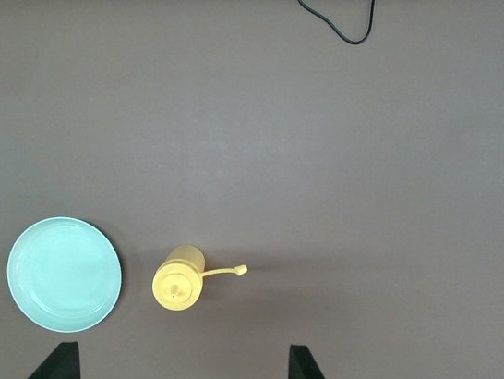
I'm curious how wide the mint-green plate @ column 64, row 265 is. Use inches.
Close to 7.7 inches.

